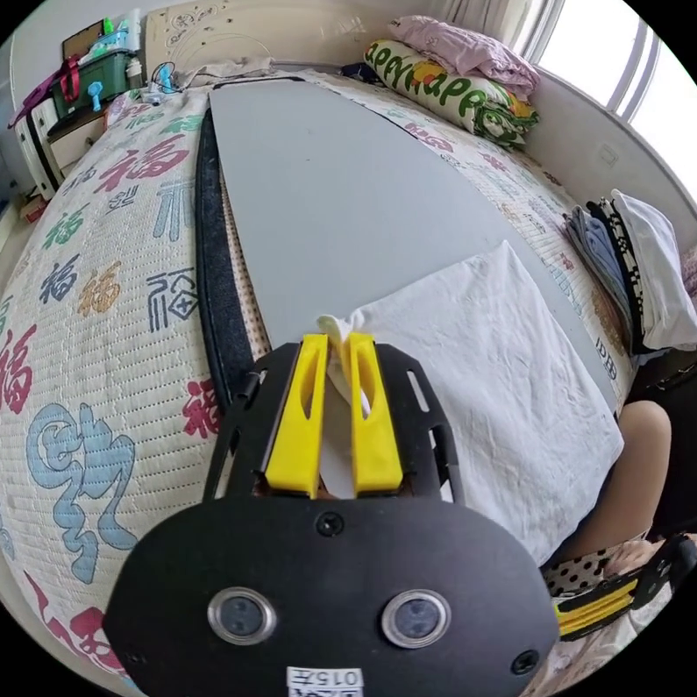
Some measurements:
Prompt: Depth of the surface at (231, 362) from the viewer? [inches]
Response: 8.7

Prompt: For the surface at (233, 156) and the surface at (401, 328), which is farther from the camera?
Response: surface at (233, 156)

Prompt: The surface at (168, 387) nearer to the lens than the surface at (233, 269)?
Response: Yes.

